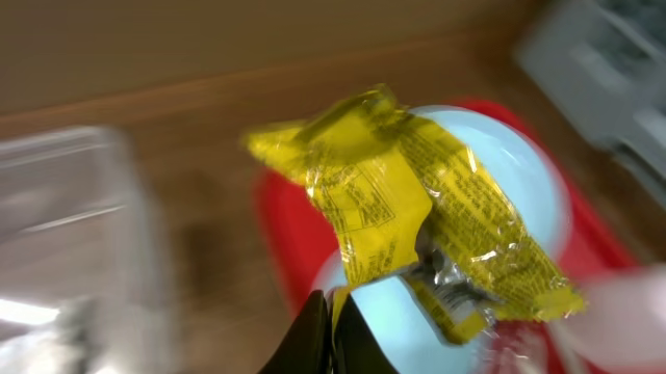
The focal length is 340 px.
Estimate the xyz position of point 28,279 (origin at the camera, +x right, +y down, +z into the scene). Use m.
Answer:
(-0.251, 0.076, 0.275)

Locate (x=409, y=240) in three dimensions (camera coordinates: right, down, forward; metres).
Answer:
(0.021, 0.015, 0.094)

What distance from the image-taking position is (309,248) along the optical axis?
30.4 cm

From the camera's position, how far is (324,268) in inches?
11.69

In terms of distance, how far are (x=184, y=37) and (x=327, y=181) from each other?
31.9 cm

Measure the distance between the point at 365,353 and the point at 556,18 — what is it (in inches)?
18.16

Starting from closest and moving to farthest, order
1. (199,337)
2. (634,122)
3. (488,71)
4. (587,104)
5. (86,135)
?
(86,135) → (199,337) → (634,122) → (587,104) → (488,71)

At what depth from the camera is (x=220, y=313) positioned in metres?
0.277

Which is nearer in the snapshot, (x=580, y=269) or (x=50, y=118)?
(x=580, y=269)

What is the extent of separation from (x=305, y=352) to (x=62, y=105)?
0.428m

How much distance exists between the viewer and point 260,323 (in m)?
0.276

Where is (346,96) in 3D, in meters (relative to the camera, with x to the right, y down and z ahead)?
(0.014, -0.107, 0.391)

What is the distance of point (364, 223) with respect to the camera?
9.7cm

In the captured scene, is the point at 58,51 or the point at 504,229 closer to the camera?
the point at 504,229

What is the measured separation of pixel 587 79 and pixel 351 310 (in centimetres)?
42.7

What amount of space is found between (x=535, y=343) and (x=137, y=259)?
0.335 metres

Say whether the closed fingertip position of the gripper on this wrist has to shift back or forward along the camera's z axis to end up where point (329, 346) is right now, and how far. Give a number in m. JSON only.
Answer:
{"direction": "back", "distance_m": 0.024}

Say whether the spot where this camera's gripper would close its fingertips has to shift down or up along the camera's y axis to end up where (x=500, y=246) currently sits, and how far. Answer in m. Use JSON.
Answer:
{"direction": "up", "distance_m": 0.019}

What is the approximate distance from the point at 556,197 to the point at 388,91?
20.8cm

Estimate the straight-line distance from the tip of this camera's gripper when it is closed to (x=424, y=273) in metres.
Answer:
0.029

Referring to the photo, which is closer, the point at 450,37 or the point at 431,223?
the point at 431,223

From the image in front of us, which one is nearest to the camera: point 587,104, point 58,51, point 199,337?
point 199,337

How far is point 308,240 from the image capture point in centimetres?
30.8

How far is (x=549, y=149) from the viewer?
38.0cm

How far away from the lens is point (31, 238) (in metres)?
0.289

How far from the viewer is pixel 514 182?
34.7cm

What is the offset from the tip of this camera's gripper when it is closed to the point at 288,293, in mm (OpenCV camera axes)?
(-38, 56, 193)
